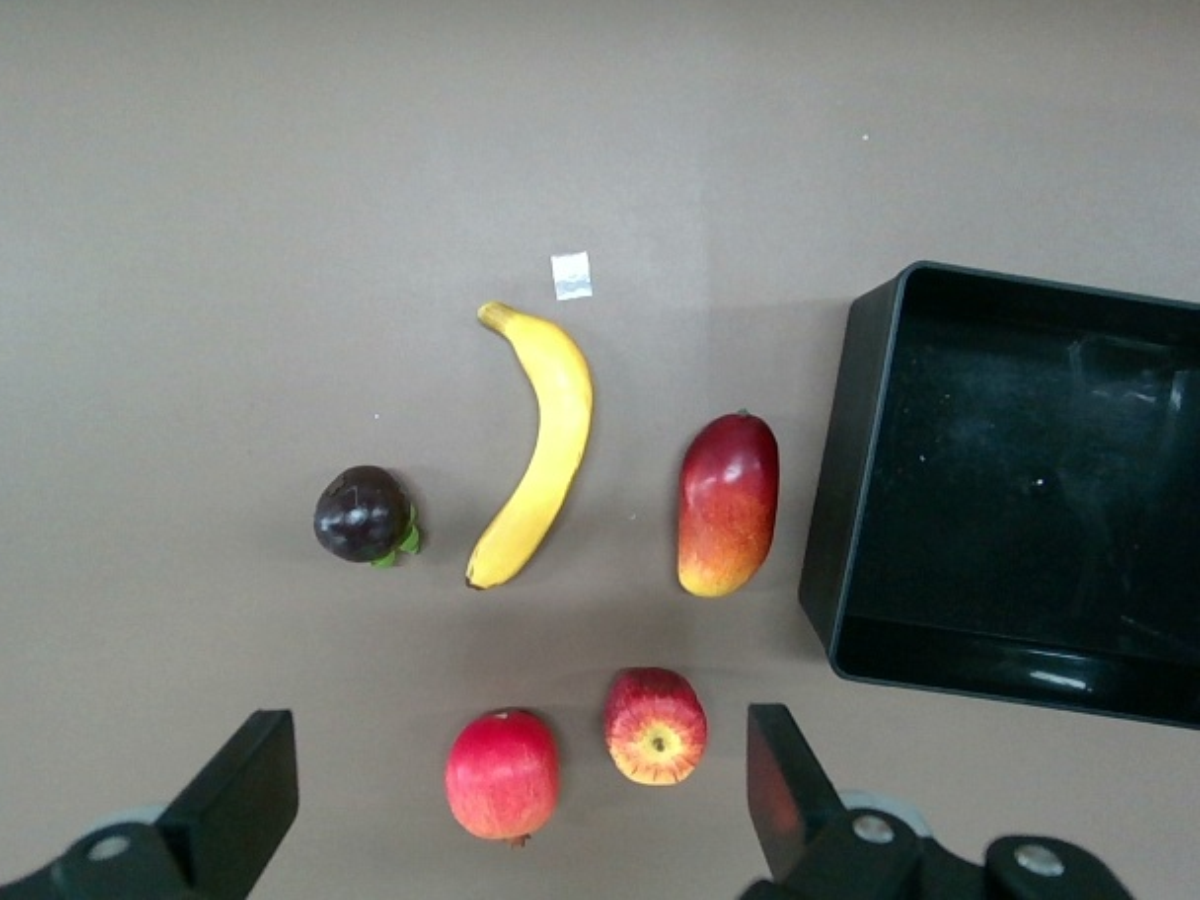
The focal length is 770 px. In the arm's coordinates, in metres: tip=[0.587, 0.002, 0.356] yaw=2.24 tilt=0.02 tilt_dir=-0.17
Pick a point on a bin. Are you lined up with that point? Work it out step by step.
Bin: pixel (845, 447)
Going straight down, the gripper lands at: (566, 479)
Error right in the image: about 0.174 m
Error up in the image: about 0.020 m
Image right, in the arm's axes = (cos(yaw), sin(yaw)) = (cos(2.24), sin(2.24)) = (-0.620, 0.784)
Image up, in the arm's axes = (-sin(yaw), cos(yaw)) = (-0.784, -0.620)
Move = error right * image right + error up * image up = 0.174 * (-0.620, 0.784) + 0.020 * (-0.784, -0.620) = (-0.124, 0.124) m
New position = tip + move = (0.587, 0.002) + (-0.124, 0.124) = (0.463, 0.126) m
Length of the move = sqrt((-0.124)^2 + 0.124^2) = 0.175 m
Lined up (within 0.02 m)? 0.175 >= 0.02, so no
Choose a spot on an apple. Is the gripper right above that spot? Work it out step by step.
Apple: pixel (656, 725)
Going straight down, the gripper lands at: (566, 479)
Error right in the image: about 0.054 m
Error up in the image: about -0.151 m
Image right, in the arm's axes = (cos(yaw), sin(yaw)) = (cos(2.24), sin(2.24)) = (-0.620, 0.784)
Image up, in the arm's axes = (-sin(yaw), cos(yaw)) = (-0.784, -0.620)
Move = error right * image right + error up * image up = 0.054 * (-0.620, 0.784) + (-0.151) * (-0.784, -0.620) = (0.085, 0.136) m
New position = tip + move = (0.587, 0.002) + (0.085, 0.136) = (0.672, 0.138) m
Length of the move = sqrt(0.085^2 + 0.136^2) = 0.160 m
Lined up (within 0.02 m)? 0.160 >= 0.02, so no
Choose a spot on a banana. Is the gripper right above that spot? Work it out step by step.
Banana: pixel (539, 447)
Going straight down, the gripper lands at: (566, 479)
Error right in the image: about -0.017 m
Error up in the image: about 0.021 m
Image right, in the arm's axes = (cos(yaw), sin(yaw)) = (cos(2.24), sin(2.24)) = (-0.620, 0.784)
Image up, in the arm's axes = (-sin(yaw), cos(yaw)) = (-0.784, -0.620)
Move = error right * image right + error up * image up = -0.017 * (-0.620, 0.784) + 0.021 * (-0.784, -0.620) = (-0.006, -0.026) m
New position = tip + move = (0.587, 0.002) + (-0.006, -0.026) = (0.581, -0.024) m
Length of the move = sqrt((-0.006)^2 + (-0.026)^2) = 0.027 m
Lined up (within 0.02 m)? 0.027 >= 0.02, so no
